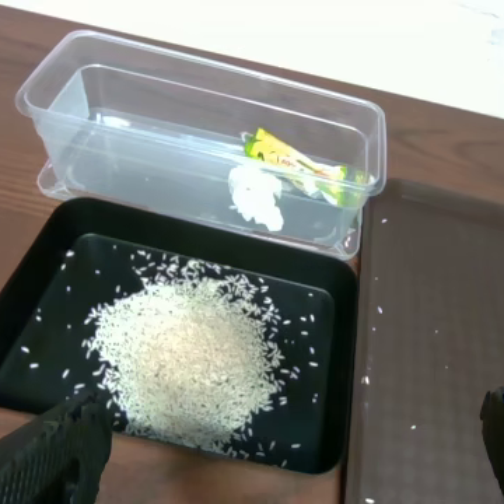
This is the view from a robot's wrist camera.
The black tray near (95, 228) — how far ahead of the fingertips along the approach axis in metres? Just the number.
0.315

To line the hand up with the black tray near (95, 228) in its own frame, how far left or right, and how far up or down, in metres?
0.182 to the left, then 0.092 down

